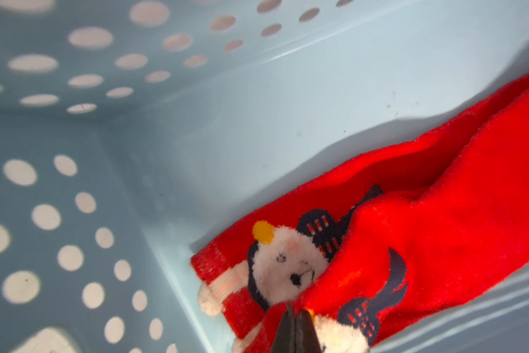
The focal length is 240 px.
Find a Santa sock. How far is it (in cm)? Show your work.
Position in the image: (502, 181)
Edge pixels: (403, 143), (483, 291)
Apparent size = sqrt((483 - 403)^2 + (291 - 143)^2) = 168 px
Physical size: about 8.4 cm
Distance from the camera = focal length * physical size / apparent size = 240 * 8.4 / 168 = 12.0 cm
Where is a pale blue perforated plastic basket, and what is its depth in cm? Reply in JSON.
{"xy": [211, 90], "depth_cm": 11.1}
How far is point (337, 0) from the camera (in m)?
0.09
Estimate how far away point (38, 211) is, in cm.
8.1
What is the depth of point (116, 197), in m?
0.11
